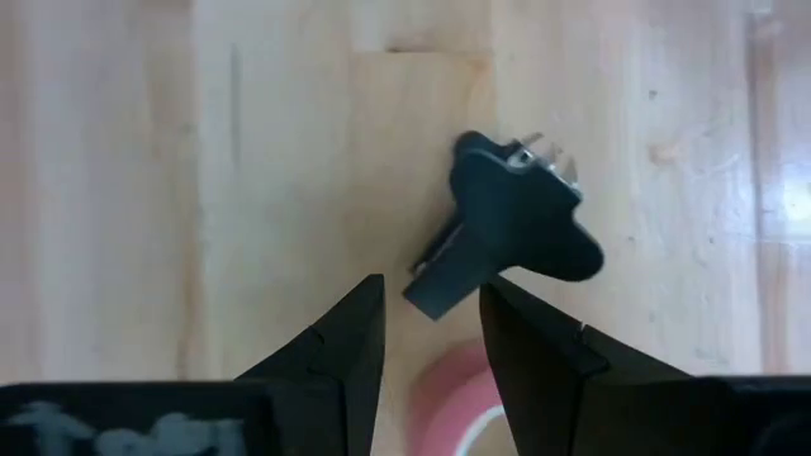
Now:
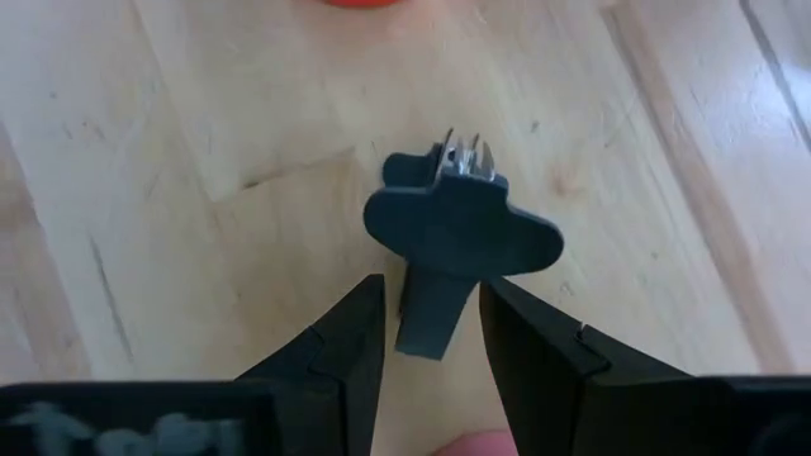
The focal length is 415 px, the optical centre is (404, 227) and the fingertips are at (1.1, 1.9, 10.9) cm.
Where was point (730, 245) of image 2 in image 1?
[776, 254]
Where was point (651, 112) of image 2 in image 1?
[753, 119]
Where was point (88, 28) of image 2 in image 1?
out of view
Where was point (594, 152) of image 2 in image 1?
[695, 135]
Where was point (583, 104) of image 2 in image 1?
[700, 91]
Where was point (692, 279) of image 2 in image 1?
[734, 271]
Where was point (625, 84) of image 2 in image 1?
[740, 89]
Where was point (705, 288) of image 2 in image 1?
[742, 282]
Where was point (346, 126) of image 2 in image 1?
[495, 32]
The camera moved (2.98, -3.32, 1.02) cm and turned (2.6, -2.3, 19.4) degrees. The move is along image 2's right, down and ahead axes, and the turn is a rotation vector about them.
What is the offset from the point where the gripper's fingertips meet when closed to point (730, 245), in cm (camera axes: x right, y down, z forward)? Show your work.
Same point in image 1: (776, 254)
Lens distortion: small
Without the rotation = (776, 254) rotated by (-2.6, 2.3, -19.4) degrees = (796, 141)
Parallax in y = 141 − 245 = -104 px
Pixels from centre = 141 − 227 = -86 px
Depth = (focal length × move down − pixels from centre × move ahead) / parallax = (415 × (-3.32) − (-86) × 1.02) / (-104) = (-1377.8 − (-87.72)) / (-104) = -1290.08 / (-104) = 12.4 cm
Right of the camera ≈ 9.9 cm
Down from the camera ≈ 0.5 cm
Offset = (right, down, depth) − fingertips = (9.9, 0.5, 12.4) − (1.1, 1.9, 10.9) = (8.8, -1.4, 1.5) cm
Would closing now pinch that exact spot? no
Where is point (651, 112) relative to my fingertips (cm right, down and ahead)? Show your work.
Same point in image 1: (753, 119)
Lens distortion: small
Without the rotation = (753, 119) rotated by (-2.6, 2.3, -19.4) degrees = (721, 22)
Parallax in y = 22 − 112 = -90 px
Pixels from centre = 22 − 227 = -205 px
Depth = (focal length × move down − pixels from centre × move ahead) / parallax = (415 × (-3.32) − (-205) × 1.02) / (-90) = (-1377.8 − (-209.1)) / (-90) = -1168.7 / (-90) = 13.0 cm
Right of the camera ≈ 7.9 cm
Down from the camera ≈ -3.7 cm
Offset = (right, down, depth) − fingertips = (7.9, -3.7, 13.0) − (1.1, 1.9, 10.9) = (6.8, -5.6, 2.1) cm
Would closing now pinch that exact spot? no
